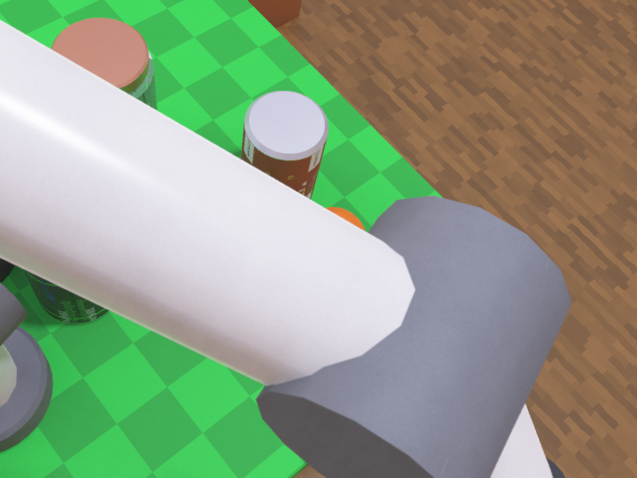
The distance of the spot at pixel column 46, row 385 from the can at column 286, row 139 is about 28 cm.
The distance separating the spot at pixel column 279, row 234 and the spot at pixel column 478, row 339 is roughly 7 cm.
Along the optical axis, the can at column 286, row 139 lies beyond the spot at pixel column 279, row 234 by 42 cm.
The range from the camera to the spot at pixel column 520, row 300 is 25 cm.
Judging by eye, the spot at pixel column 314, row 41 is 200 cm from the camera.
